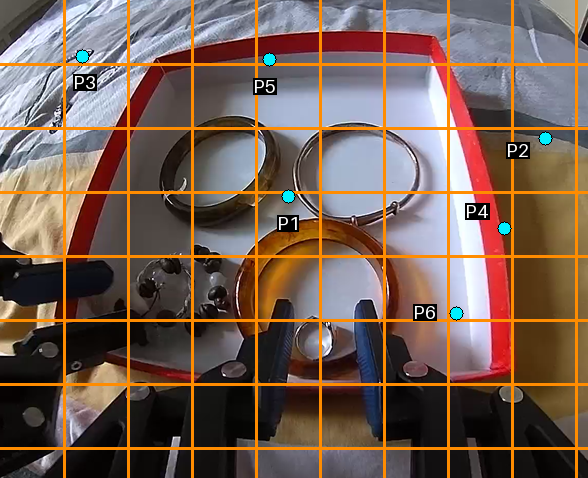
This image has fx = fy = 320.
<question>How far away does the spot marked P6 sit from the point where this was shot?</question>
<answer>Seen from the camera, the spot marked P6 lies at a depth of 13.3 centimeters.</answer>
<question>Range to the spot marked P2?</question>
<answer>Relative to the camera, the spot marked P2 sits at a depth of 16.3 centimeters.</answer>
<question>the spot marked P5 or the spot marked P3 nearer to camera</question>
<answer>Weighing the spot marked P5 against the spot marked P3 for camera distance, the nearer is the spot marked P5.</answer>
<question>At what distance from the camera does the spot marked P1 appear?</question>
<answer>The spot marked P1 sits 17.3 centimeters from the camera.</answer>
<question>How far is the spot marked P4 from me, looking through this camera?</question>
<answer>The z-distance from the camera to the spot marked P4 is 14.2 centimeters.</answer>
